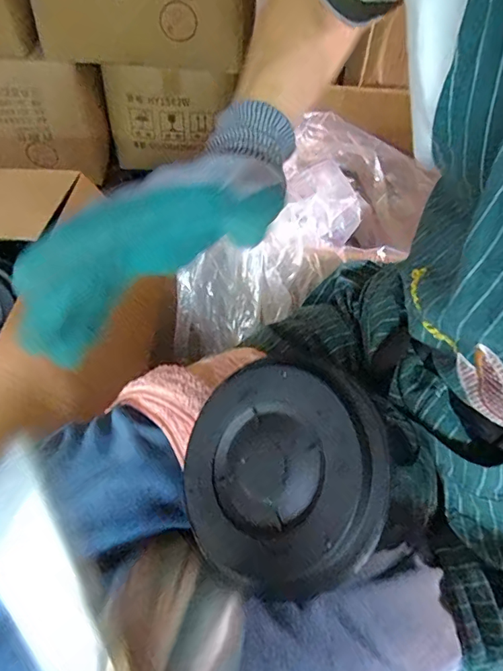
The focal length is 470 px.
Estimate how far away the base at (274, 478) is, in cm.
25.4
